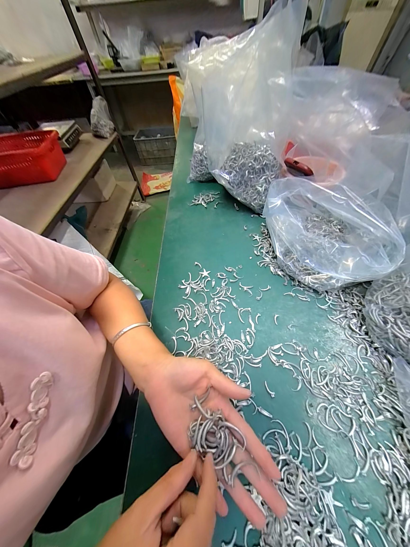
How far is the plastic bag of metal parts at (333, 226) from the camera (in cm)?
36.1
